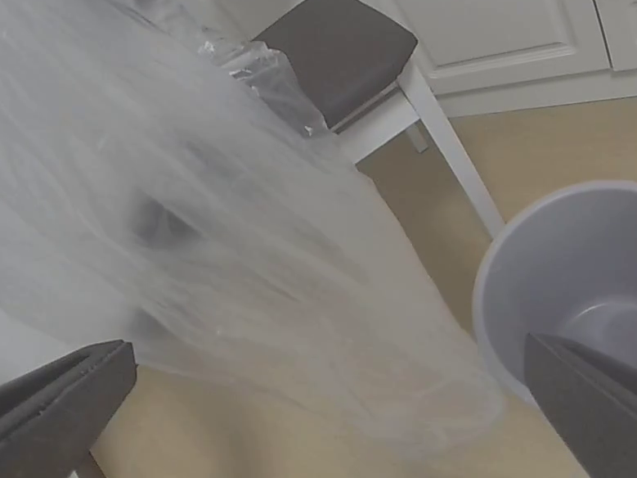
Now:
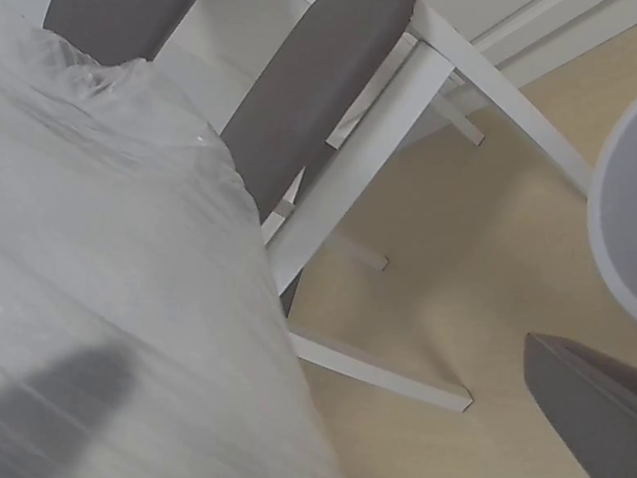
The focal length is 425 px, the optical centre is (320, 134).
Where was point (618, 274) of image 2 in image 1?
[483, 321]
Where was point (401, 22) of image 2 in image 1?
[387, 78]
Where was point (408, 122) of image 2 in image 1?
[366, 150]
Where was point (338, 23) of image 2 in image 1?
[335, 43]
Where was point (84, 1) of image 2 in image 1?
out of view
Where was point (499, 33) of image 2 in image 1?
[470, 67]
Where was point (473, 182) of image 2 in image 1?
[405, 184]
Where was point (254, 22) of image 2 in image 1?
out of view
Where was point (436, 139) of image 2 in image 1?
hidden
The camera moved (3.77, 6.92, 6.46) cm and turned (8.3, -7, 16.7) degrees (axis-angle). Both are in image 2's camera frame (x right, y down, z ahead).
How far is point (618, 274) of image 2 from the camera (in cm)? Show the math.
Match in image 1: (483, 321)
Lens distortion: too large to triangulate
Depth by eye ≈ 25.0 cm
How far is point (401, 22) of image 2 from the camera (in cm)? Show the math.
Match in image 1: (387, 78)
Lens distortion: small
Without the rotation = (387, 78) rotated by (-8.3, 7, -16.7) degrees = (429, 114)
Shift in y = 114 − 22 = 92 px
Pixels from centre = 114 − 134 = -20 px
Depth = (focal length × move down − pixels from centre × move ahead) / shift = (425 × 6.92 − (-20) × 6.46) / 92 = (2941 − (-129.2)) / 92 = 3070.2 / 92 = 33.4 cm
